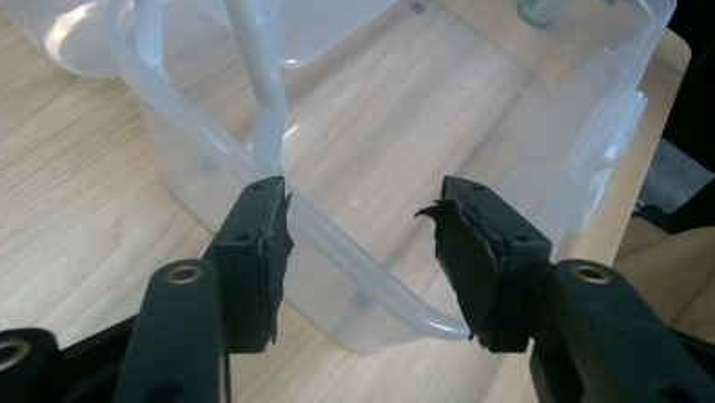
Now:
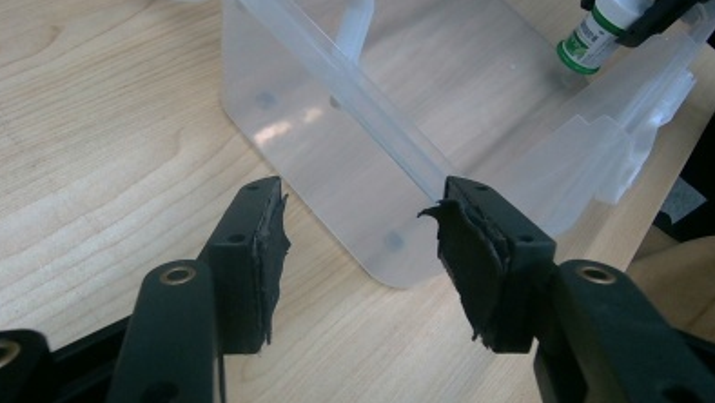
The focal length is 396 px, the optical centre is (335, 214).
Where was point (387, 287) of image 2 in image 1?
[359, 352]
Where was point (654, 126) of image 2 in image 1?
[609, 160]
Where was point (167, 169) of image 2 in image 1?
[111, 264]
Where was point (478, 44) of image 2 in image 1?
[429, 64]
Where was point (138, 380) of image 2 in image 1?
on the gripper
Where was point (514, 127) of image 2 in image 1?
[476, 150]
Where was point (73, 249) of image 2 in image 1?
hidden
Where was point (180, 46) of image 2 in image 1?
[112, 121]
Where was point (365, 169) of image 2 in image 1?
[311, 255]
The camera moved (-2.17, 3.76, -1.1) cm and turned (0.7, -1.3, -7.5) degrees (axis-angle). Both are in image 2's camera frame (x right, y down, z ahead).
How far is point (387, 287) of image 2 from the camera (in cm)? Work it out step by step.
In image 1: (359, 352)
Lens distortion: small
Without the rotation = (359, 352) rotated by (-0.7, 1.3, 7.5) degrees = (349, 360)
Disparity in y = 360 - 287 = 73 px
Pixels from centre = 360 - 214 = 146 px
Depth = (focal length * move down - pixels from centre * move ahead) / disparity = (396 * 3.76 - 146 * (-1.1)) / 73 = (1488.96 - (-160.6)) / 73 = 1649.56 / 73 = 22.6 cm
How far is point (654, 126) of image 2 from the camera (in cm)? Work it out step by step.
In image 1: (609, 160)
Lens distortion: small
Without the rotation = (609, 160) rotated by (-0.7, 1.3, 7.5) degrees = (627, 201)
Disparity in y = 201 - 126 = 75 px
Pixels from centre = 201 - 214 = -13 px
Depth = (focal length * move down - pixels from centre * move ahead) / disparity = (396 * 3.76 - (-13) * (-1.1)) / 75 = (1488.96 - 14.3) / 75 = 1474.66 / 75 = 19.7 cm
